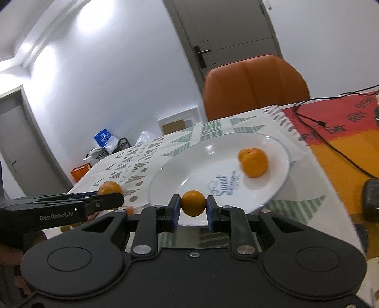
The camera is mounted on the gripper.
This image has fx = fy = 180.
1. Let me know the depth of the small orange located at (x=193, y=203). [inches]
4.9 in
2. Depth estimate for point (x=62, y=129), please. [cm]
201.3 cm
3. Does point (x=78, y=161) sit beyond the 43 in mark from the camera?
Yep
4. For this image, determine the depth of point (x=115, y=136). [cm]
198.6 cm
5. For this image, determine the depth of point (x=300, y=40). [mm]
1005 mm
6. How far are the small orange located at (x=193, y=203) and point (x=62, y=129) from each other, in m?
2.719 m
